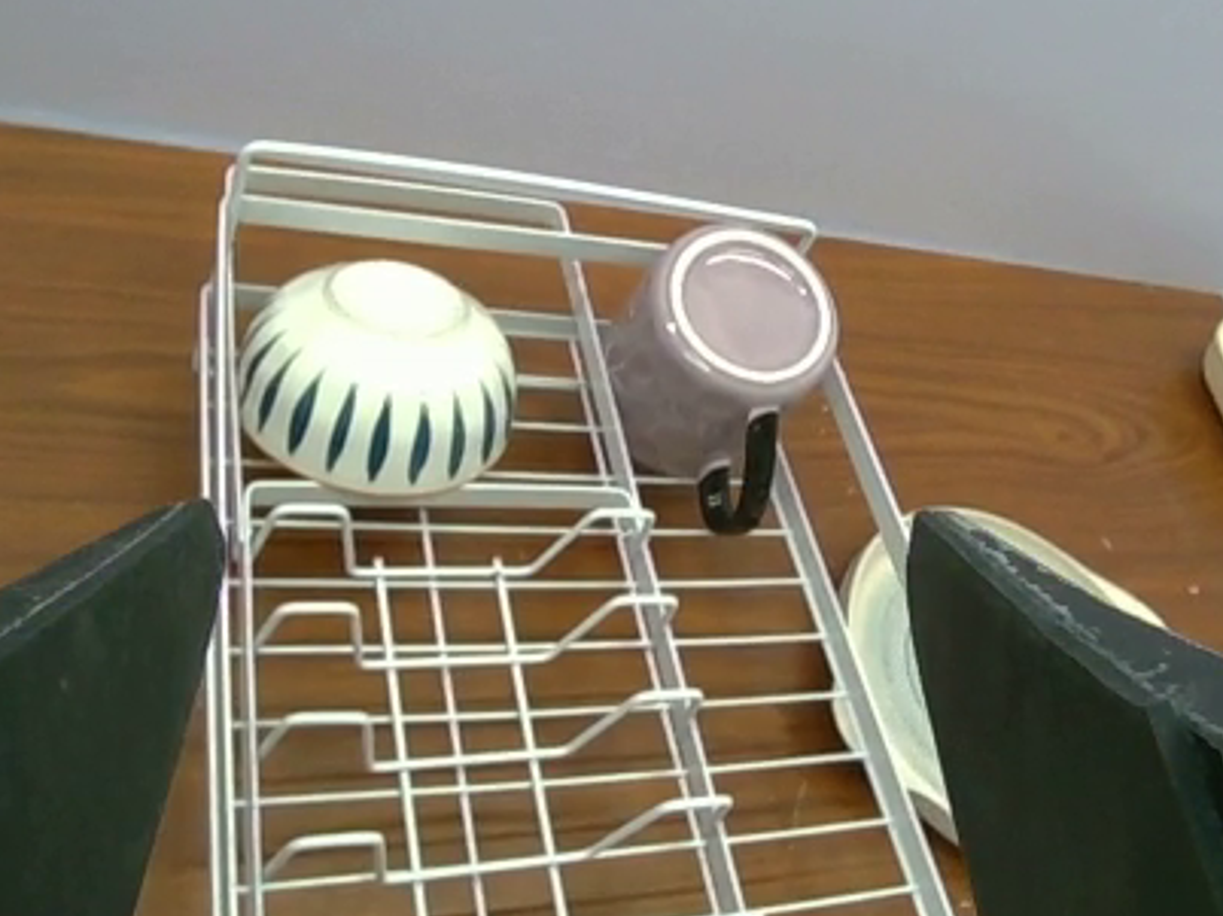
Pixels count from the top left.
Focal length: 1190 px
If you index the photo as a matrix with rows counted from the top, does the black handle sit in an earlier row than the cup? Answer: no
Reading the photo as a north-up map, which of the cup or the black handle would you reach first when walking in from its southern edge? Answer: the black handle
